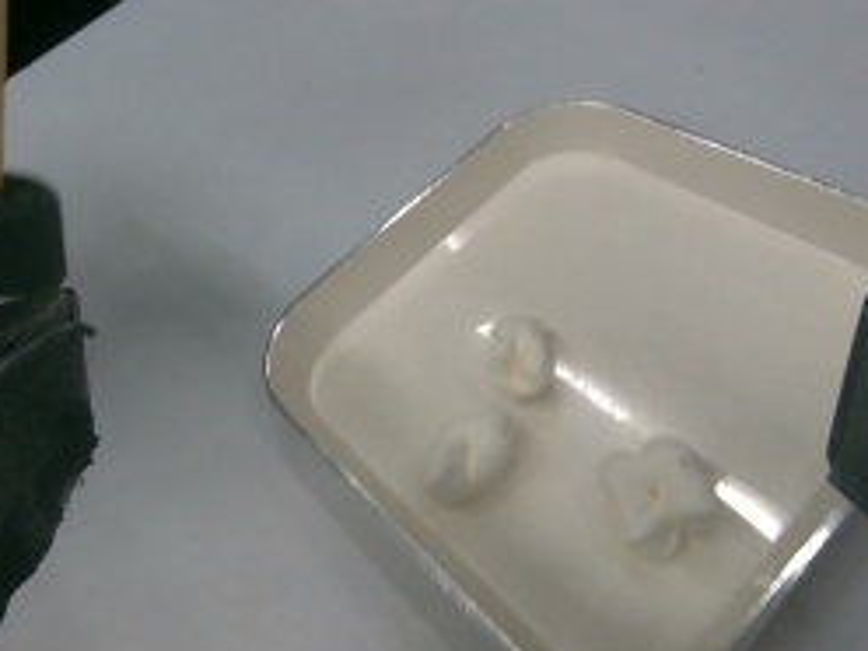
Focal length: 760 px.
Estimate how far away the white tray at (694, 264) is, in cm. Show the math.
Physical span ≈ 14.9 cm
Opposite edges: (422, 201), (832, 529)
Apparent span = √((832 - 422)² + (529 - 201)²) = 525 px
Distance = focal length · physical span / apparent span = 760 · 14.9 / 525 = 21.6 cm
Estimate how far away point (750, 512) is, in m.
0.178
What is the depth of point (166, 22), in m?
0.440
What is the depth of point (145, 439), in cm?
25.0
